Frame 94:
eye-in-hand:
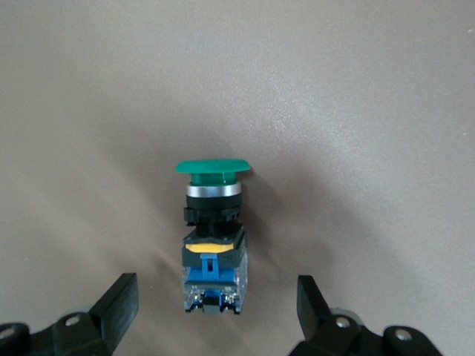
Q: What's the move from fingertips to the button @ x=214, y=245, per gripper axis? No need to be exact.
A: left by 0 cm; up by 3 cm; back by 2 cm
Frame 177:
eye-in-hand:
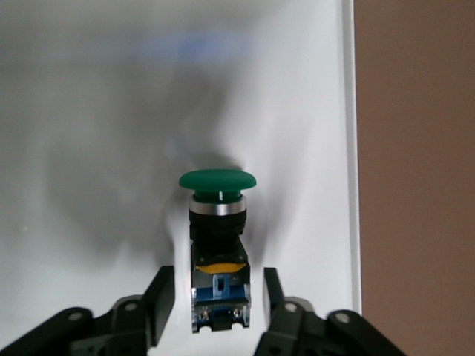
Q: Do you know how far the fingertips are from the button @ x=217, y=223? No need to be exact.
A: about 5 cm
